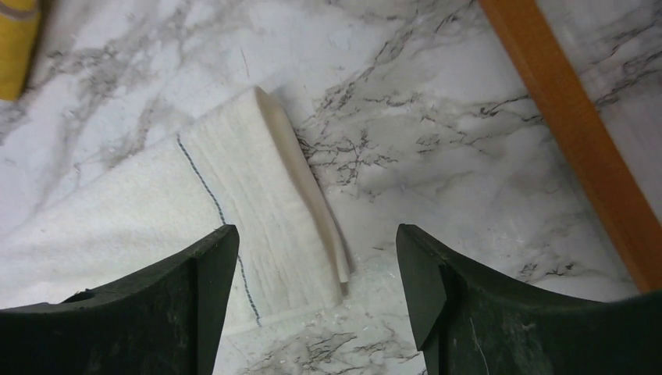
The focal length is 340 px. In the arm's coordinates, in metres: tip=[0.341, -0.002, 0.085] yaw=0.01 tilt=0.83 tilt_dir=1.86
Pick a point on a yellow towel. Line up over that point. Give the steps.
Yellow towel: at (19, 46)
Spot straight below the gripper: (355, 207)
Gap right in the image ≈ -0.259 m
Gap up in the image ≈ 0.120 m
Image right, in the arm's axes = (cos(yaw), sin(yaw)) = (cos(0.01), sin(0.01)) = (1.000, 0.010)
Image up, in the arm's axes = (-sin(yaw), cos(yaw)) = (-0.010, 1.000)
Move = gap right × image right + gap up × image up = -0.259 × (1.000, 0.010) + 0.120 × (-0.010, 1.000) = (-0.260, 0.117) m
New position = tip + move = (0.341, -0.002) + (-0.260, 0.117) = (0.081, 0.115) m
Length of the move = √((-0.260)² + 0.117²) = 0.285 m
Lined up before the move (within 0.02 m)? 0.285 ≥ 0.02, so no
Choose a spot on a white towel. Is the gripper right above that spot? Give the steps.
White towel: at (222, 175)
Spot straight below the gripper: (355, 207)
Gap right in the image ≈ -0.095 m
Gap up in the image ≈ 0.021 m
Image right, in the arm's axes = (cos(yaw), sin(yaw)) = (cos(0.01), sin(0.01)) = (1.000, 0.010)
Image up, in the arm's axes = (-sin(yaw), cos(yaw)) = (-0.010, 1.000)
Move = gap right × image right + gap up × image up = -0.095 × (1.000, 0.010) + 0.021 × (-0.010, 1.000) = (-0.095, 0.020) m
New position = tip + move = (0.341, -0.002) + (-0.095, 0.020) = (0.246, 0.018) m
Length of the move = √((-0.095)² + 0.020²) = 0.097 m
Lined up (within 0.02 m)? 0.097 ≥ 0.02, so no
